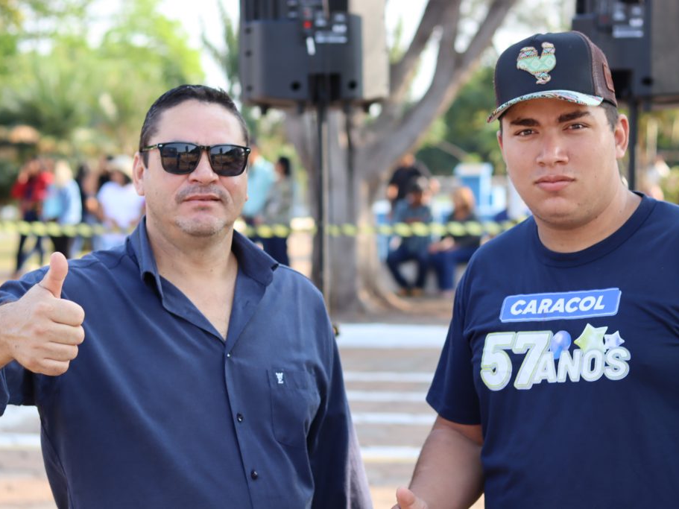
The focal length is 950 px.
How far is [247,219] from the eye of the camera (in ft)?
41.6

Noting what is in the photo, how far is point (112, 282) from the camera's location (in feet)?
8.76

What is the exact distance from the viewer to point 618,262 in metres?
2.42

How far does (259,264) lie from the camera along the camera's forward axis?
2.93m

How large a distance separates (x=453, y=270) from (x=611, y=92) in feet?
36.8

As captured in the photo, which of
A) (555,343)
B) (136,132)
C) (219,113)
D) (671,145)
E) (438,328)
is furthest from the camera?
(671,145)

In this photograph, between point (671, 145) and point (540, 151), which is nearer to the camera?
point (540, 151)

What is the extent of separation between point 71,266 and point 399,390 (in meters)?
5.43

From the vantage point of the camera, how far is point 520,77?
248 centimetres

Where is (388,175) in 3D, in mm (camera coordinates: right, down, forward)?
(647, -1039, 12483)

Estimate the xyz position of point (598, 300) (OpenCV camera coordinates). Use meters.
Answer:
(0.65, 0.12, 2.39)

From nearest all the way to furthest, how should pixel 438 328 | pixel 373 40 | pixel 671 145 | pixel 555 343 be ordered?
1. pixel 555 343
2. pixel 373 40
3. pixel 438 328
4. pixel 671 145

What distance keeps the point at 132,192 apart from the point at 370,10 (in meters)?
6.44

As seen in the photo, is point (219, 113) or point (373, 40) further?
point (373, 40)

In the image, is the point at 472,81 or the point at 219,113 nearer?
the point at 219,113

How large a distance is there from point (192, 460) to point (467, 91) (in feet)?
167

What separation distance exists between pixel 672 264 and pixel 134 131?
156ft

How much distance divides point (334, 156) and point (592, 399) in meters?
9.85

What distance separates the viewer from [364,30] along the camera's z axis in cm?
805

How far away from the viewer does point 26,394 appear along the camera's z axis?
2.50 meters

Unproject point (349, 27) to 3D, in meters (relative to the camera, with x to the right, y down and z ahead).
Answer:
(0.09, -1.89, 7.90)

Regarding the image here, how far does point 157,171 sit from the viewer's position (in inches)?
112

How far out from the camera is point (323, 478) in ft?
9.60
